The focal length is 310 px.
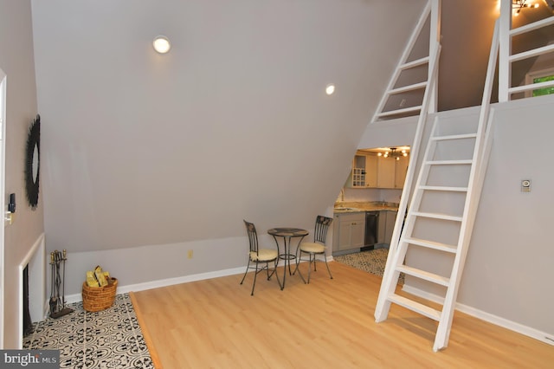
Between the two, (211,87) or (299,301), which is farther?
(299,301)

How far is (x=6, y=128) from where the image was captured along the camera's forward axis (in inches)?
68.0

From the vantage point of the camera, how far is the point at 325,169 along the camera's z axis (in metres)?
4.47

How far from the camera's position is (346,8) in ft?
9.54

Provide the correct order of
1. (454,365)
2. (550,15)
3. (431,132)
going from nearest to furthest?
1. (454,365)
2. (431,132)
3. (550,15)

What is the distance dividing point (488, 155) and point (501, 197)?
44 centimetres

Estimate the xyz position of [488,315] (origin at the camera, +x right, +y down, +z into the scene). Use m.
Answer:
(2.18, 1.35, 3.14)

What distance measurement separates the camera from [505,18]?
10.1ft

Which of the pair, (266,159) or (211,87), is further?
(266,159)

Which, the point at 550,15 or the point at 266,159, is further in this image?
the point at 550,15

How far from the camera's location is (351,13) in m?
2.98

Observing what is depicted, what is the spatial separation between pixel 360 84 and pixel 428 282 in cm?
253

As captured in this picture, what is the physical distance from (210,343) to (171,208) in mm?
1660

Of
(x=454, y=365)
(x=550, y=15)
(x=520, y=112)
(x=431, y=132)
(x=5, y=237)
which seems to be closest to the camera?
(x=5, y=237)

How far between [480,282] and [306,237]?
264cm

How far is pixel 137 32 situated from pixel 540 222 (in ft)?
12.5

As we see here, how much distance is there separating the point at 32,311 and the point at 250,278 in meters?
2.48

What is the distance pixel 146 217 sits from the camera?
3.65 metres

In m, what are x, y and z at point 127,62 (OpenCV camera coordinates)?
(-1.16, -0.95, 2.38)

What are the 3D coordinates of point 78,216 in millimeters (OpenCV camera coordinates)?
(-2119, 346, 3258)

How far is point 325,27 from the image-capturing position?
2930 millimetres

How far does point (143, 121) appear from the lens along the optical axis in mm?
2773

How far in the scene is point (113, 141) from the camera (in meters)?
2.82
